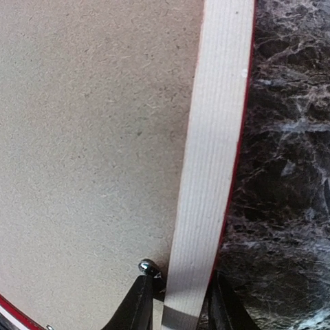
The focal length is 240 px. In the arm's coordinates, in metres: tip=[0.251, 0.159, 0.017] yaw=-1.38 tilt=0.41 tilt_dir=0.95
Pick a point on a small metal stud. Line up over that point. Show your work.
Small metal stud: at (148, 267)
Spot straight below the gripper: (181, 284)
Gap right in the image ~ -0.015 m
Gap up in the image ~ 0.006 m
Image right, in the arm's axes = (cos(yaw), sin(yaw)) = (cos(-1.38), sin(-1.38)) = (0.190, -0.982)
Image up, in the arm's axes = (-sin(yaw), cos(yaw)) = (0.982, 0.190)
Move = gap right * image right + gap up * image up = -0.015 * (0.190, -0.982) + 0.006 * (0.982, 0.190) = (0.003, 0.016) m
Target = tip + move = (0.251, 0.159) + (0.003, 0.016) = (0.254, 0.175) m
Length of the move = sqrt(0.003**2 + 0.016**2) = 0.016 m
Already lined up (within 0.02 m)? 0.016 < 0.02, so yes
